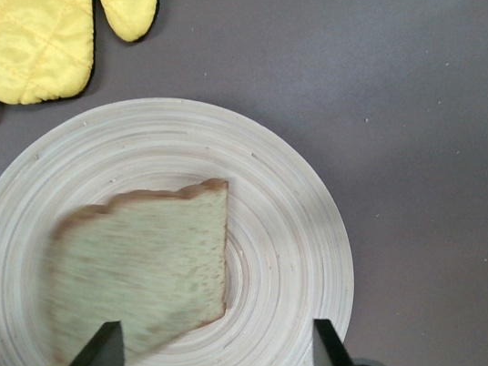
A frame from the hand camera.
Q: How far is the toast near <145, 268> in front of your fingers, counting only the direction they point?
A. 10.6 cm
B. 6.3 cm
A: A
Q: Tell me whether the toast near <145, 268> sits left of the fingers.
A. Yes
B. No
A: A
